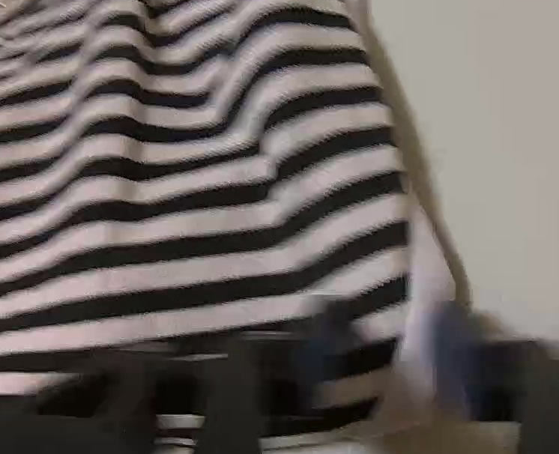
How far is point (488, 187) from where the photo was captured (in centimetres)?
18.9

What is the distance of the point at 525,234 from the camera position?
17.9 centimetres

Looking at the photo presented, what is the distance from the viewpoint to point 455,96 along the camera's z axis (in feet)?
0.664

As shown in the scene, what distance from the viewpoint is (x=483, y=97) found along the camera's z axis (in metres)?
0.197

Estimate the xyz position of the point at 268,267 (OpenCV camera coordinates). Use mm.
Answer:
(-3, 12, 163)

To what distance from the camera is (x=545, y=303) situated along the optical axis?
0.171m

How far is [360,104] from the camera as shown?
16.3 centimetres

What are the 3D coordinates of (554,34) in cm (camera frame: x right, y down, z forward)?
(10.5, -7.6, 19.0)

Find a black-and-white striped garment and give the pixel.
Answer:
(119, 157)

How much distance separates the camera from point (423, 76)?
0.210 metres

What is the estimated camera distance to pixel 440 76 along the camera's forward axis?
0.680 ft
